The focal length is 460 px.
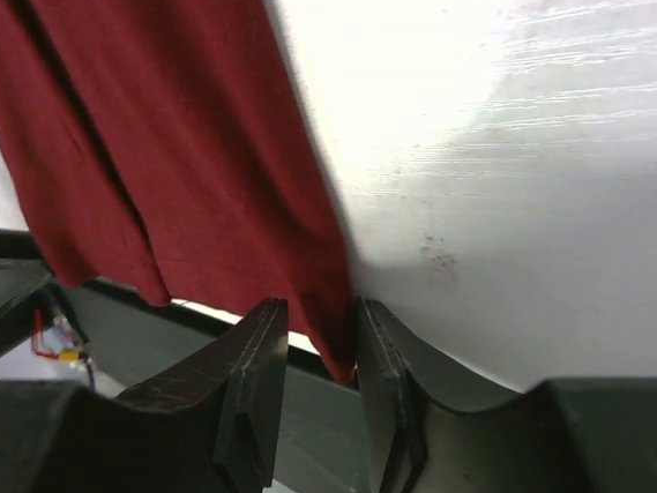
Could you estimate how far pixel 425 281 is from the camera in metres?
0.125

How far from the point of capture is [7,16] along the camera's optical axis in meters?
0.173

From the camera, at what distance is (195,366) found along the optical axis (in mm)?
85

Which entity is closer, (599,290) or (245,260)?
(599,290)

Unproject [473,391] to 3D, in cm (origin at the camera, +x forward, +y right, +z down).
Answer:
(7.1, 2.3, 2.3)

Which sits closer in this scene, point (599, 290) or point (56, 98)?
point (599, 290)

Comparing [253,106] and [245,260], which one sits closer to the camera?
[253,106]

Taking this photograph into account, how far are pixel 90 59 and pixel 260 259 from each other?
98mm

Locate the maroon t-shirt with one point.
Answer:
(176, 141)

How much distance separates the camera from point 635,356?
98mm

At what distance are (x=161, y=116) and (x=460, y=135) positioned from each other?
4.14 inches

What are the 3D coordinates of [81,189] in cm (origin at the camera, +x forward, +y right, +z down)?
(23.2, -12.8, -2.9)

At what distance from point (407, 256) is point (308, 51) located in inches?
2.28

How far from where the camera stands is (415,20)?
0.087 m

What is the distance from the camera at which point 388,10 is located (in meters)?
0.089

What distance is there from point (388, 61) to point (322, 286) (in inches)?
2.77

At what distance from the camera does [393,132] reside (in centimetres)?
10.5

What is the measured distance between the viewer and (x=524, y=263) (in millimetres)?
103
